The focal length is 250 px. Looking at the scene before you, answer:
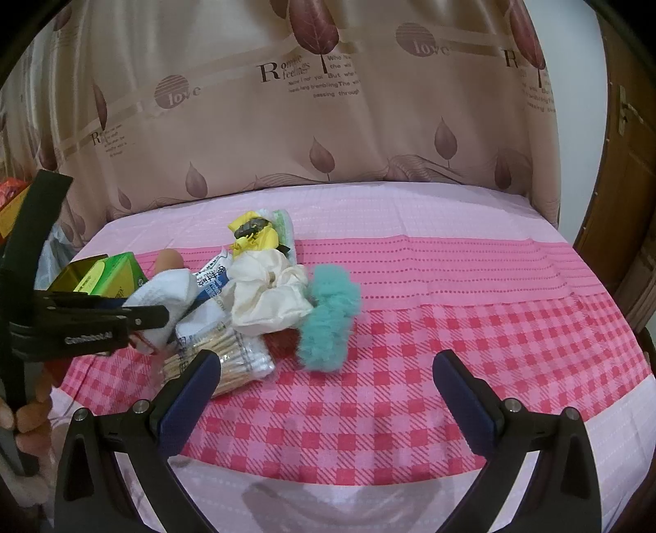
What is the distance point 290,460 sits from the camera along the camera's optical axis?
14.0 centimetres

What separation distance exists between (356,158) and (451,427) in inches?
17.98

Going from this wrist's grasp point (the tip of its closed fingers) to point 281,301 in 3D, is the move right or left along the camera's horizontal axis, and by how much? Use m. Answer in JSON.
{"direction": "left", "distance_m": 0.033}

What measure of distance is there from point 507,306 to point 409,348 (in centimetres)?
13.0

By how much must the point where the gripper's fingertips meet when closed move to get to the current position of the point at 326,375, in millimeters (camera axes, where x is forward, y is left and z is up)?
(63, 1, -42)

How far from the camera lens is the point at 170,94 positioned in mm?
339

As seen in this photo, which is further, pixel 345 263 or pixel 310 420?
pixel 345 263

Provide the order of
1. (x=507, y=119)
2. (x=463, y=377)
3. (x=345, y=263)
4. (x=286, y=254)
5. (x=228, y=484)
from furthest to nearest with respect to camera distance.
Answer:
(x=507, y=119) > (x=345, y=263) > (x=286, y=254) > (x=228, y=484) > (x=463, y=377)

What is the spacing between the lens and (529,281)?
0.801 ft

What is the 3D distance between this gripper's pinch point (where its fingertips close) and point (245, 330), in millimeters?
72

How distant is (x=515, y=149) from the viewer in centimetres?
39.1

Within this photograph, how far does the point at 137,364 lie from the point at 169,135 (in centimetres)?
47.2

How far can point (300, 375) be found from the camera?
194 millimetres

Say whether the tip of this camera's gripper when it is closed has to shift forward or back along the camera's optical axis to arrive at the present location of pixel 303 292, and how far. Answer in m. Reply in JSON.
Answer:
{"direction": "forward", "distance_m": 0.059}

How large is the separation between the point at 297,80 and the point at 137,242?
444 millimetres

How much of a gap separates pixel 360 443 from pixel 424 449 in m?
0.045

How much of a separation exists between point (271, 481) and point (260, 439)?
0.034 meters

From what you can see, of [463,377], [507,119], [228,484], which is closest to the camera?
[463,377]

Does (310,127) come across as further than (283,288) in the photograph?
Yes

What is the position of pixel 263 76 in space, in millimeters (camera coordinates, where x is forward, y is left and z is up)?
(352, 120, 377)

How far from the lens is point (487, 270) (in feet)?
0.883

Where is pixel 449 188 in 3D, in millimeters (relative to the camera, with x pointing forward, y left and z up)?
(457, -253, 185)

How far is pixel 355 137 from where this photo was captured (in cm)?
40.9

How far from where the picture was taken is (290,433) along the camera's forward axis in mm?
155

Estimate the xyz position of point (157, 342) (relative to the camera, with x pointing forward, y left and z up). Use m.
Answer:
(0.161, 0.133, -0.051)

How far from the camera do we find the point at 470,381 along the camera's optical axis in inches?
2.98

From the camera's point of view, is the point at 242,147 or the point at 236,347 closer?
the point at 236,347
